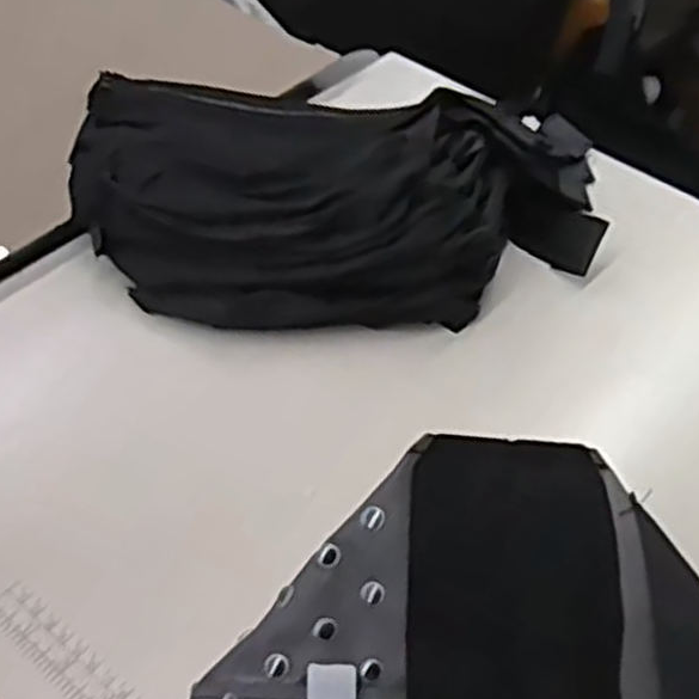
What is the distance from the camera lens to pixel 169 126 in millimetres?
591

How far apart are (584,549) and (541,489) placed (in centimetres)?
2.9

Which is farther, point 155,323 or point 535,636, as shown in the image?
point 155,323

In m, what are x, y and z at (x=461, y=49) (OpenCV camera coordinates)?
(0.192, -0.512, 1.697)

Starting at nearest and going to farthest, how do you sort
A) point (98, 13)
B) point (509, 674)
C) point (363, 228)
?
point (509, 674) < point (363, 228) < point (98, 13)

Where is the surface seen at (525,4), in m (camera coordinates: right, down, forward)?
(0.293, -0.573, 1.666)

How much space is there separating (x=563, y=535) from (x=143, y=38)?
659mm

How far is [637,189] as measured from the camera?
66.1cm

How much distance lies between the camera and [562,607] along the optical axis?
13.94 inches

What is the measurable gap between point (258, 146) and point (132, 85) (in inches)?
3.89

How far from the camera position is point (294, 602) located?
36.5 centimetres

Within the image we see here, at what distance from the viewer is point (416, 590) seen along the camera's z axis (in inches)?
13.94

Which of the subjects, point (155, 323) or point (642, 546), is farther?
point (155, 323)

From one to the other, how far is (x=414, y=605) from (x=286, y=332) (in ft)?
0.77

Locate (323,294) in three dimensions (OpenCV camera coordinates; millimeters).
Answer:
(-16, -30, 544)

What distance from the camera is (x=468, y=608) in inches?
13.88

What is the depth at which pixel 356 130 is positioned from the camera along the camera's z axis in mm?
599

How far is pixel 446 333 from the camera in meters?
0.56

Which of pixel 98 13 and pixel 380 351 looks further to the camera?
pixel 98 13

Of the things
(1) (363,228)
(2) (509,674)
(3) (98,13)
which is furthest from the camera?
(3) (98,13)

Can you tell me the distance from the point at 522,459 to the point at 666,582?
0.07 metres

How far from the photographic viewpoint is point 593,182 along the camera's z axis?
66.8cm

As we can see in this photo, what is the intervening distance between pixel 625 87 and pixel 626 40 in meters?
0.07
